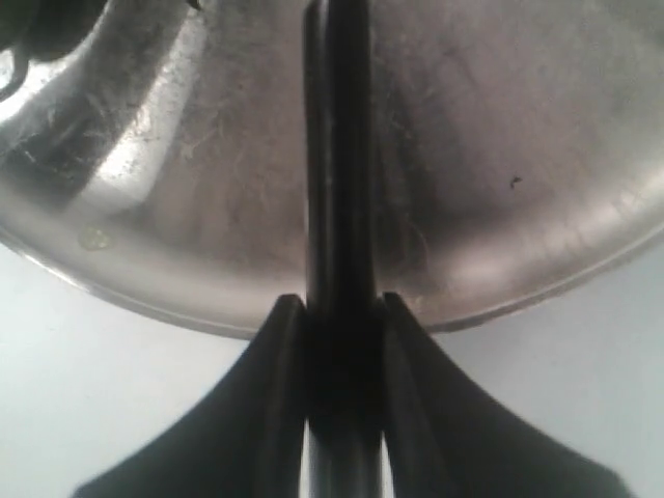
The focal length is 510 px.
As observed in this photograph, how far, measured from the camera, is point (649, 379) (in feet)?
0.483

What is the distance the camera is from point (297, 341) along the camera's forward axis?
0.107 metres

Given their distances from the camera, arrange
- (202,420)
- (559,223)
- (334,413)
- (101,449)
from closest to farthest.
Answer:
(202,420) → (334,413) → (559,223) → (101,449)

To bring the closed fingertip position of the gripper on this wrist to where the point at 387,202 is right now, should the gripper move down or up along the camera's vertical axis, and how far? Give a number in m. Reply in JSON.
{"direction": "up", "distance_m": 0.040}

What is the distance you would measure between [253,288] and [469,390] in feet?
0.231

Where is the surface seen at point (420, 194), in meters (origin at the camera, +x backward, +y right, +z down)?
(-0.137, 0.024, -0.009)

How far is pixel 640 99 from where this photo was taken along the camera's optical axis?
0.409ft

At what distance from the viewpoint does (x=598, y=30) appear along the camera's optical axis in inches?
4.83

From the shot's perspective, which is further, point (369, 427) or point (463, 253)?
point (463, 253)

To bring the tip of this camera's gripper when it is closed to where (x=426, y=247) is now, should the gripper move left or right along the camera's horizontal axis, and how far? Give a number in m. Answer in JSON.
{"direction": "right", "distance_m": 0.025}

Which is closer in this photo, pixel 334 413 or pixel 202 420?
pixel 202 420

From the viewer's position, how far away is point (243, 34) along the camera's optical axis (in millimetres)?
127

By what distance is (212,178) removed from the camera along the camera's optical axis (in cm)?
13.8

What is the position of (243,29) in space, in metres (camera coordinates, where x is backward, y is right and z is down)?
(-0.127, -0.022, -0.049)

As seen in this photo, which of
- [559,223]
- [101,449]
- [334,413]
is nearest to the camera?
[334,413]

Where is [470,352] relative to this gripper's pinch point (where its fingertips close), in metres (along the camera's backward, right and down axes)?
(-0.032, 0.040, 0.003)

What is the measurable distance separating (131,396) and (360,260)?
107 mm

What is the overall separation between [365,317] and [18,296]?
0.123 m

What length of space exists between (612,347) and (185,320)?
120 mm

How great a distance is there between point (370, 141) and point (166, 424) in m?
0.121

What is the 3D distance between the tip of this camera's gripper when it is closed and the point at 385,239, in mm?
39

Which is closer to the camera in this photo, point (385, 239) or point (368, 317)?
point (368, 317)

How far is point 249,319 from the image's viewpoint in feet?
0.459

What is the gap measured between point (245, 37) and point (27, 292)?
0.109 metres

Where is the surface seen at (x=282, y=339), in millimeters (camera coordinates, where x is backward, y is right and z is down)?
(-105, -10, 23)

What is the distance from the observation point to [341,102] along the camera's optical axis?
10.9 cm

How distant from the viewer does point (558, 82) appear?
12.6 cm
